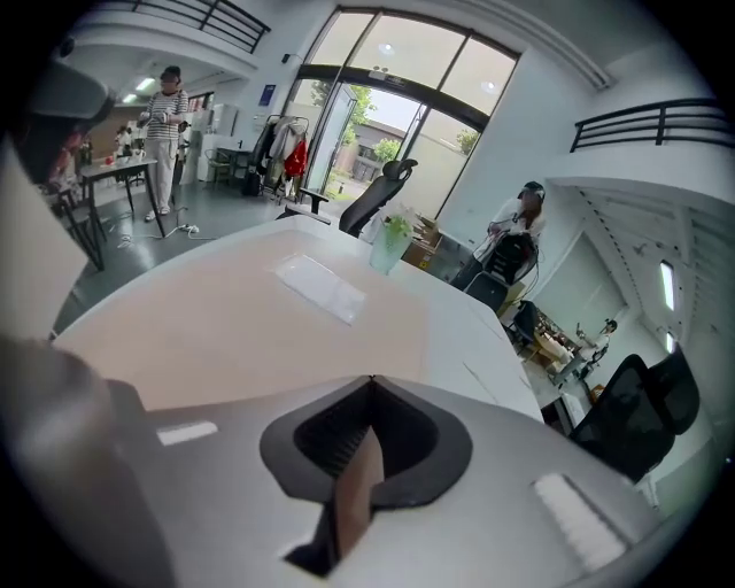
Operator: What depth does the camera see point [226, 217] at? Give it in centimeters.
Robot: Around 169.7 cm
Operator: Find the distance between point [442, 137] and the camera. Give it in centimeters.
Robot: Around 198.8 cm
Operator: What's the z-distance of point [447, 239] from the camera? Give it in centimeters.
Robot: Around 213.2 cm
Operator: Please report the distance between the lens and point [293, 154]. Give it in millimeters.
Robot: Around 2106 mm
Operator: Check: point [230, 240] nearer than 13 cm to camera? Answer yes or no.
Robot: No
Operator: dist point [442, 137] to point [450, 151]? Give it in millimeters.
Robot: Around 249 mm
